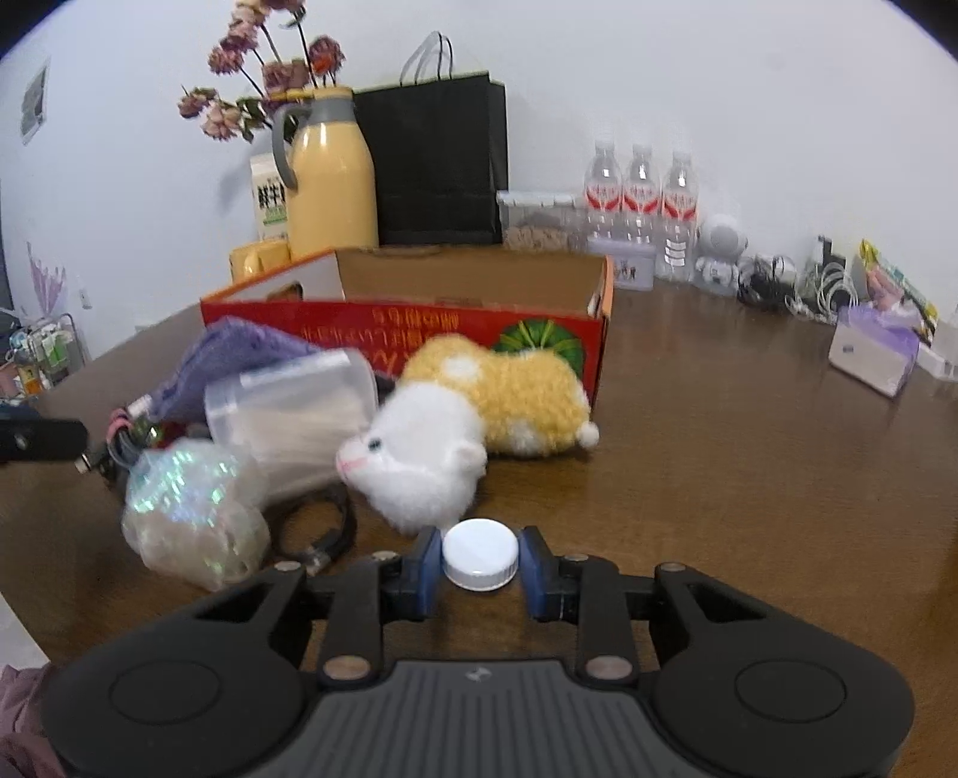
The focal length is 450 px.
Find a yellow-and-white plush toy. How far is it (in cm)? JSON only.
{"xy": [530, 401], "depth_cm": 22.1}
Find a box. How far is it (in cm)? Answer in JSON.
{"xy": [500, 282], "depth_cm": 47.0}
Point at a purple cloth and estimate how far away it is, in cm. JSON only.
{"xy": [231, 347], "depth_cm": 18.0}
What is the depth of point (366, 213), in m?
0.581
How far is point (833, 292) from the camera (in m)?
0.523
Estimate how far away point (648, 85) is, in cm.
52.7
